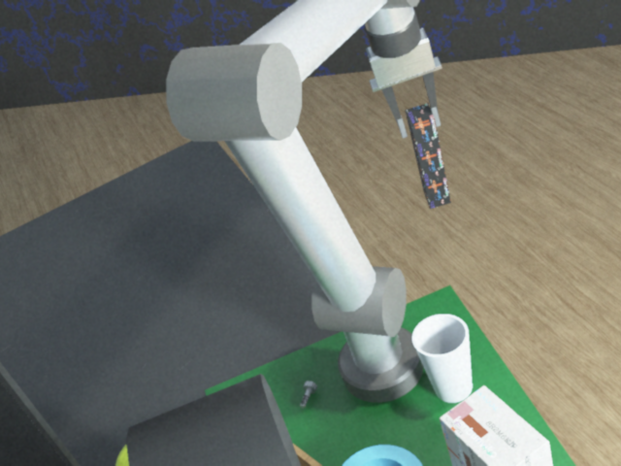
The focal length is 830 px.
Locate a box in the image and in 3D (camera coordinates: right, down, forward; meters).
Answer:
[428, 155], at (0.182, -0.119, 1.289)

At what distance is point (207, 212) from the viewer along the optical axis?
158.7 cm

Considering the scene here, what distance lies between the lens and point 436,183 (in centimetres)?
133.4

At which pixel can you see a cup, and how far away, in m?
[446,367], 1.049 m

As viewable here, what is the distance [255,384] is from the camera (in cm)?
59.0

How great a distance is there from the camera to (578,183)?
2.659 meters

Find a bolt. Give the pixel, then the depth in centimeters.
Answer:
[309, 390], 117.2 centimeters

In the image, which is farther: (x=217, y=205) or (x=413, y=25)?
(x=217, y=205)

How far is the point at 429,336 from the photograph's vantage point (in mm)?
1098

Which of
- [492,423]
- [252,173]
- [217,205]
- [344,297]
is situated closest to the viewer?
[252,173]

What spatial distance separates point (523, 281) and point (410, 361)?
1.365m

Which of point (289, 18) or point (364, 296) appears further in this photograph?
point (364, 296)

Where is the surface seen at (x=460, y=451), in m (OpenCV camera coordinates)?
(0.164, 0.240, 0.916)

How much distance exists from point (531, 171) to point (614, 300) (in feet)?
2.095

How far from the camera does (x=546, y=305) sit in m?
2.320

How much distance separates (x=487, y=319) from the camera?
233.8 cm

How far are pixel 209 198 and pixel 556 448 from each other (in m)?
0.847

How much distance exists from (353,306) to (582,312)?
4.638 ft

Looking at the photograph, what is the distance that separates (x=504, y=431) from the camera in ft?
2.892

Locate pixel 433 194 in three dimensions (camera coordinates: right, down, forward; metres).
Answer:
(0.199, -0.062, 1.350)
